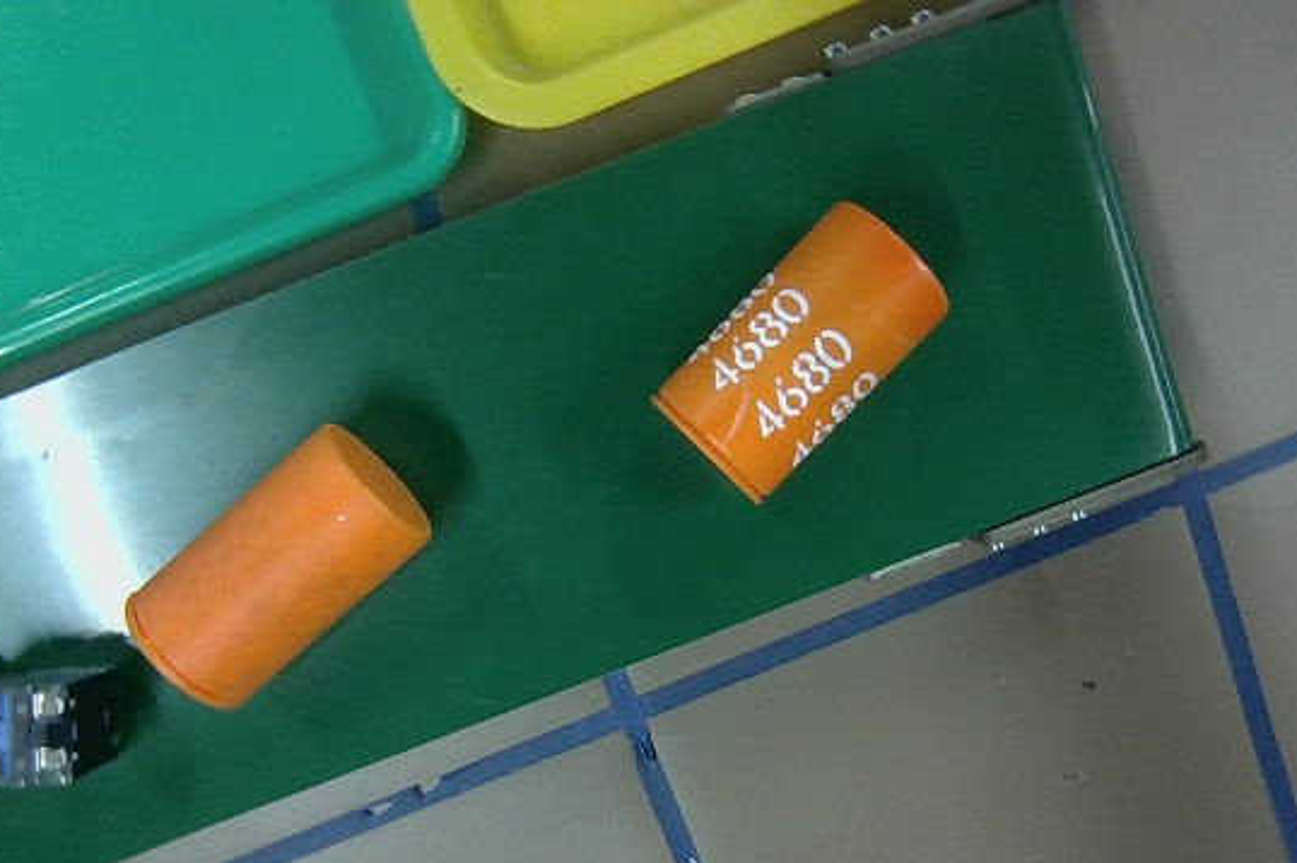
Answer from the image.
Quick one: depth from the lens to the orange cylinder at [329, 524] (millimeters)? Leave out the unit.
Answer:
325
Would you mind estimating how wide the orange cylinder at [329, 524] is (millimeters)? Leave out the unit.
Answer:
44
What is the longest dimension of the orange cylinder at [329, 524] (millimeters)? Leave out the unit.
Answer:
88
